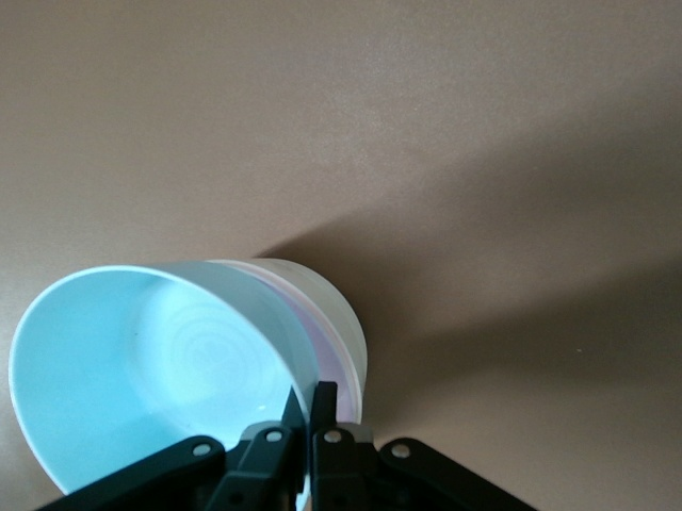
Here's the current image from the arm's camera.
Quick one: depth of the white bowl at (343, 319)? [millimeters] 184mm
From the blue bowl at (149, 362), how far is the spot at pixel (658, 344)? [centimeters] 21cm
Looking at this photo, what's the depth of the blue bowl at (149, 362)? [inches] 7in
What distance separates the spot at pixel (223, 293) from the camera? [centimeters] 13cm
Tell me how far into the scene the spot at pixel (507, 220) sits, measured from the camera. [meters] 0.18m
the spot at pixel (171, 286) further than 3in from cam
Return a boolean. true
